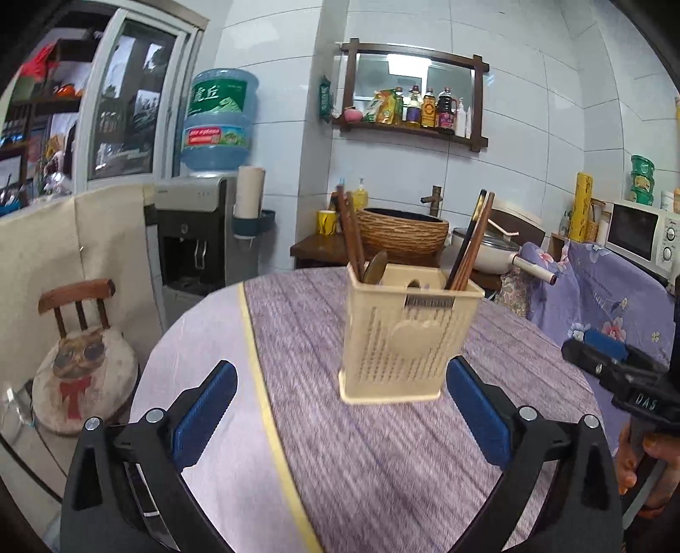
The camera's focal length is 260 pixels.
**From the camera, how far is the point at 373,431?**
~254 millimetres

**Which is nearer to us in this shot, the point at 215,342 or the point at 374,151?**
the point at 215,342

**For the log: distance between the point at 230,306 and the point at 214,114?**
~655 millimetres

